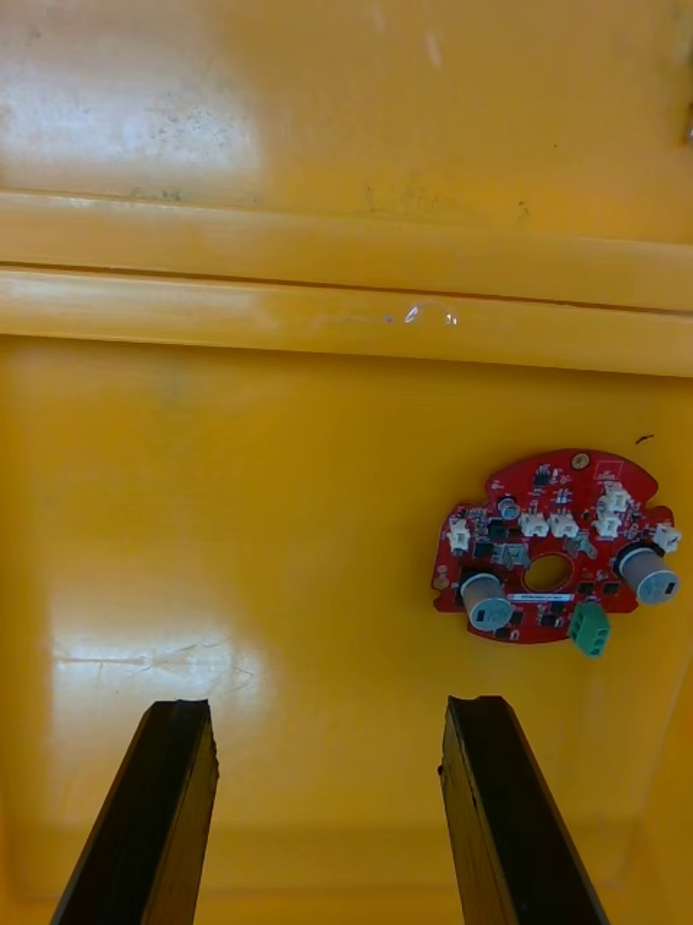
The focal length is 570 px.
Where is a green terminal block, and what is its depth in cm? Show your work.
Position in the image: (591, 627)
Opposite edges: (582, 651), (598, 604)
Size in the image = sqrt((598 - 582)^2 + (651 - 604)^2) = 50 px
Physical size: about 2.0 cm
Distance from the camera = focal length * physical size / size in the image = 570 * 2.0 / 50 = 22.8 cm
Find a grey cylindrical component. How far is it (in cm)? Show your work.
Position in the image: (484, 601)
Opposite edges: (472, 576), (498, 627)
Size in the image = sqrt((498 - 472)^2 + (627 - 576)^2) = 57 px
Physical size: about 2.1 cm
Distance from the camera = focal length * physical size / size in the image = 570 * 2.1 / 57 = 21.0 cm
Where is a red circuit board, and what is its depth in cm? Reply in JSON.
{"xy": [576, 483], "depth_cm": 20.5}
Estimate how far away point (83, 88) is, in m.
0.170
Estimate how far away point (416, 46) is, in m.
0.173
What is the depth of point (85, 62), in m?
0.169
